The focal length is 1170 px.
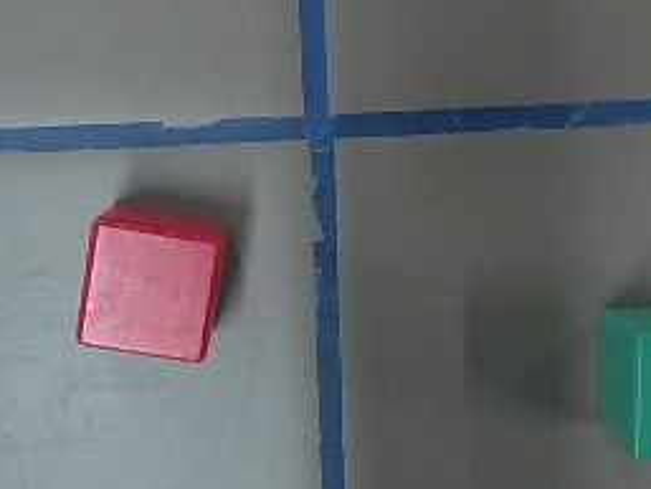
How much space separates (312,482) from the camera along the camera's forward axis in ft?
1.620

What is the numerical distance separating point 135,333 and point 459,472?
0.513 ft

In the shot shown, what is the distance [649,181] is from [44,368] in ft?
0.847

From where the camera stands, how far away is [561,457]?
0.497m

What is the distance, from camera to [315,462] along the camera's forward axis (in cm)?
49.3

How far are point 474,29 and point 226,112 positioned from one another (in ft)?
0.338

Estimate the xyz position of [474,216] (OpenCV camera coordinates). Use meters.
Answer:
(0.060, -0.011, 0.480)

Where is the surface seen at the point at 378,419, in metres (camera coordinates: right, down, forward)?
(0.022, 0.073, 0.491)

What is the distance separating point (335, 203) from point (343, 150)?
0.85 inches

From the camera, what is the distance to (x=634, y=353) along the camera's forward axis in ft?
1.451

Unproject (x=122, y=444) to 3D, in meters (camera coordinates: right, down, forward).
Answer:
(-0.085, 0.084, 0.488)

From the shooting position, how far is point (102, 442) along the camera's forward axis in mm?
487

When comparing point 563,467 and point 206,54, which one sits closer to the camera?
point 206,54

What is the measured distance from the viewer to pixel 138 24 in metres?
0.462

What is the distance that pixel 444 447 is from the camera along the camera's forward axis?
494 millimetres

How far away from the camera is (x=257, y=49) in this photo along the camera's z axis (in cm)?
46.6

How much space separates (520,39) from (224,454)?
8.17 inches

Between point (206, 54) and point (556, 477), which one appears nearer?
point (206, 54)

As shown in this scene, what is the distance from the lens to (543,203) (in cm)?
48.1

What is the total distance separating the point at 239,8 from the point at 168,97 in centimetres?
4.5
